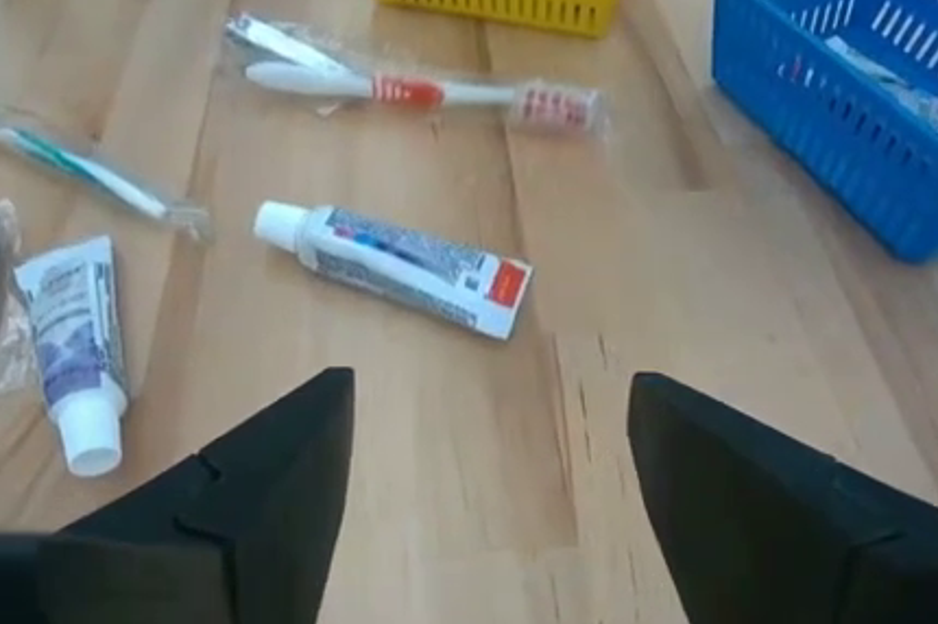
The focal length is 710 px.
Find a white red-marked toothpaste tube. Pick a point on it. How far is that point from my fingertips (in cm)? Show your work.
Where the fingertips would meet: at (508, 396), depth ~ 10.9 cm
White red-marked toothpaste tube: at (395, 265), depth ~ 25.2 cm
Forward = object depth - fingertip depth = 25.2 - 10.9 = 14.3 cm
Right of the fingertips ~ -2.6 cm
Down from the fingertips ~ -2.2 cm
Straight-line distance = sqrt(forward**2 + right**2 + down**2) = sqrt(14.3**2 + (-2.6)**2 + (-2.2)**2) = 14.7 cm
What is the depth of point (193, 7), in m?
0.385
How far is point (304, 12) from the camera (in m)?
0.378
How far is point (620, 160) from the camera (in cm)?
30.2
